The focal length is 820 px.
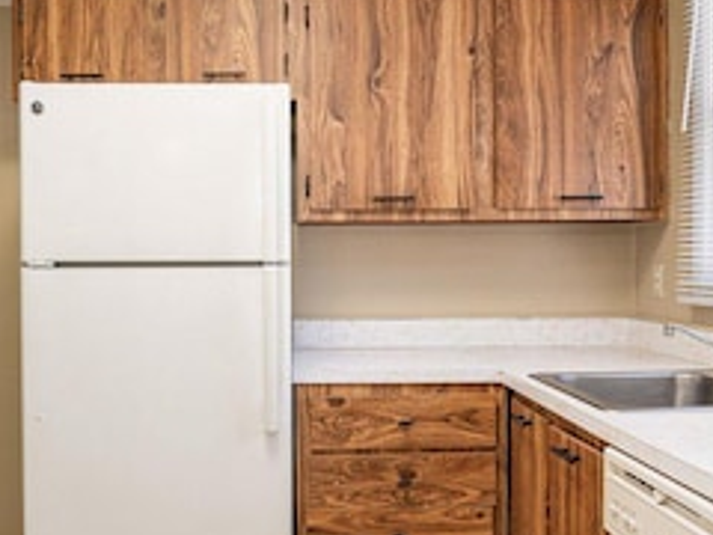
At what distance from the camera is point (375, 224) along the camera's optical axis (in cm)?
294

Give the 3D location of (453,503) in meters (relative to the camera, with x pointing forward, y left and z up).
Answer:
(2.40, -0.27, -0.70)

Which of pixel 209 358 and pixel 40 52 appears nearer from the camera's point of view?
pixel 209 358

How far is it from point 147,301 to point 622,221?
174 cm

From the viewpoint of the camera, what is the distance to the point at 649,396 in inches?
92.1

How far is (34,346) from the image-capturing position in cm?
215

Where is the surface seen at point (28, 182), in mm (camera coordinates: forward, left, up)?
(2136, 885, 225)

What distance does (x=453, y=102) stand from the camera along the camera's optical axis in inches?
110

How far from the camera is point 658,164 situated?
2866 mm

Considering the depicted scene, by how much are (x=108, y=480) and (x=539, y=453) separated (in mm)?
1152

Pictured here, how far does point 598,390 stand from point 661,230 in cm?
88

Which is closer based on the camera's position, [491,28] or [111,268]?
[111,268]

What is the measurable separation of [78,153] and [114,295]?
40 cm

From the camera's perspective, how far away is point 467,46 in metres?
2.80

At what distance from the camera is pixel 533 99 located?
111 inches

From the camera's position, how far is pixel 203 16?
2717 mm

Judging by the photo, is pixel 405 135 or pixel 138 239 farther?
pixel 405 135

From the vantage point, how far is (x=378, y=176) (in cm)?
276

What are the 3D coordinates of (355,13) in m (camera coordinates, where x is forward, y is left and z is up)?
(2.77, 0.02, 0.85)

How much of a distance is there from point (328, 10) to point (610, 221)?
1254mm

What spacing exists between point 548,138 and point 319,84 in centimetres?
79
